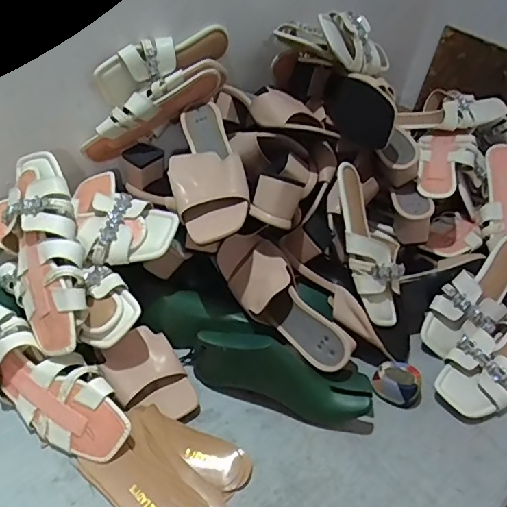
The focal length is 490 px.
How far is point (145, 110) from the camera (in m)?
0.69
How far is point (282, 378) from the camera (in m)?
0.60
